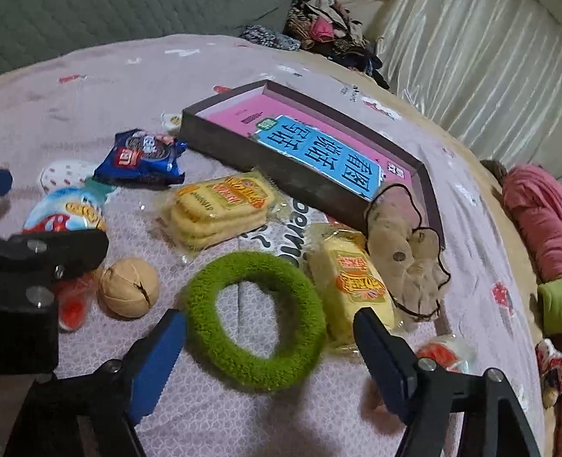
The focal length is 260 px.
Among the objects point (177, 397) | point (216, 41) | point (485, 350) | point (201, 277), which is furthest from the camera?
point (216, 41)

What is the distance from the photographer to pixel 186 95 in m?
0.321

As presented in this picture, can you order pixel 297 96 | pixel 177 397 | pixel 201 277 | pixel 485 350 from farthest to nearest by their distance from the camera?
pixel 297 96 → pixel 485 350 → pixel 201 277 → pixel 177 397

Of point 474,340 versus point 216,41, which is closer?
point 474,340

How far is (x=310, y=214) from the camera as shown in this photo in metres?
0.237

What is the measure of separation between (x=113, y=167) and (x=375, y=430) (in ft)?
0.805

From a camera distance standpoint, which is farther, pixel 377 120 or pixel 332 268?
pixel 377 120

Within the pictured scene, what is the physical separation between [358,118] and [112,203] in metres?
0.473

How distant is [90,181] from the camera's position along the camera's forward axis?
0.159 meters

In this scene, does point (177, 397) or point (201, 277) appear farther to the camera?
point (201, 277)

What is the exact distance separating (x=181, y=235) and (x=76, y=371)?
0.328ft

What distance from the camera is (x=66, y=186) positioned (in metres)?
0.146

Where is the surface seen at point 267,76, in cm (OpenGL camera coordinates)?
(-2.5, 32.2, -48.7)

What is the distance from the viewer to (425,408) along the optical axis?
0.161 ft

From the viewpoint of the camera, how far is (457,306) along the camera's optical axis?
8.26 inches

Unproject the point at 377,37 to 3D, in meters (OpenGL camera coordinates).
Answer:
(0.915, 1.794, -1.853)

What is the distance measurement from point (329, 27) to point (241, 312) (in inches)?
75.65

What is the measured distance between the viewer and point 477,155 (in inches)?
84.05

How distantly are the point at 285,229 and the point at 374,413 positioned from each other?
0.149 metres

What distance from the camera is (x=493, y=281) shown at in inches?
11.08

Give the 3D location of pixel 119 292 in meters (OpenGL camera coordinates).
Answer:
(-0.077, -0.030, -0.105)

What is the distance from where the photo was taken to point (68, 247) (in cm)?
7.2

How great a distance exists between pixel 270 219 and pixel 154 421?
0.536ft
